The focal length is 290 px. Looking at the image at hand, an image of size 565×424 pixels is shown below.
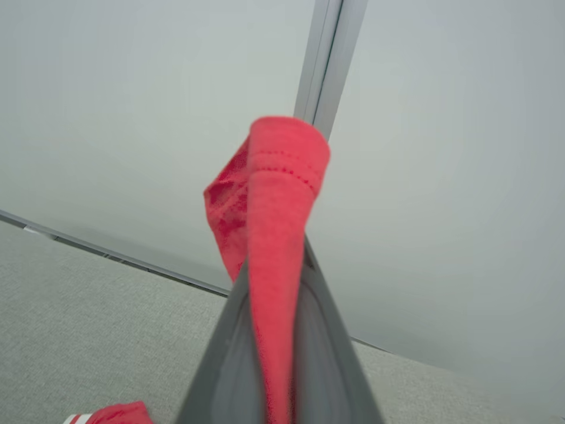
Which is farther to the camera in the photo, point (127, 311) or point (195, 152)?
point (195, 152)

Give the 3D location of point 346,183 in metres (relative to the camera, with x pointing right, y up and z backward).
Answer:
(0.115, 0.052, -0.514)

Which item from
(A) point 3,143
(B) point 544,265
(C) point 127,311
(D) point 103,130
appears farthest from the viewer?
(A) point 3,143

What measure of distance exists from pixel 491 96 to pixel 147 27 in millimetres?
547

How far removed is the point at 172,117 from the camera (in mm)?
532

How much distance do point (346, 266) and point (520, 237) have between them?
30.9 centimetres

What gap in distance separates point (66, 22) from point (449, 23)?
2.052ft

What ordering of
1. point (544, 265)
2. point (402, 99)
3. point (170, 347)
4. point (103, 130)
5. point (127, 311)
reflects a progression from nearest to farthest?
point (170, 347) → point (127, 311) → point (402, 99) → point (544, 265) → point (103, 130)

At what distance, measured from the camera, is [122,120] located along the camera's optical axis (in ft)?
1.83

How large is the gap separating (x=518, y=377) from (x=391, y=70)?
0.74 m

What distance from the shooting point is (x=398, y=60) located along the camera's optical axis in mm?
406

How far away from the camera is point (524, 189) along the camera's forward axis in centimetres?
44.5

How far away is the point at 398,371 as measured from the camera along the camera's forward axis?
0.37 meters

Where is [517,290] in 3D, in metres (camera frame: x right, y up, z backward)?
(0.449, -0.150, -0.533)

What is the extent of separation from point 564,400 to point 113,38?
4.054ft

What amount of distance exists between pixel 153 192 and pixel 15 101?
14.05 inches

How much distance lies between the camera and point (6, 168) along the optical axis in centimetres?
69.9

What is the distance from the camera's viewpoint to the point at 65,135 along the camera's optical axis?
60.7cm

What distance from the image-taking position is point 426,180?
477 mm

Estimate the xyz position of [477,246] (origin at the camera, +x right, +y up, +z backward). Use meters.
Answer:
(0.352, -0.062, -0.511)

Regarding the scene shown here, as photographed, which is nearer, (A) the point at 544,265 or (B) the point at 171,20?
(B) the point at 171,20

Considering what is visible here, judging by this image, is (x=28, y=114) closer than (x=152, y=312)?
No

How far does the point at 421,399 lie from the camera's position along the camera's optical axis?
33.5cm
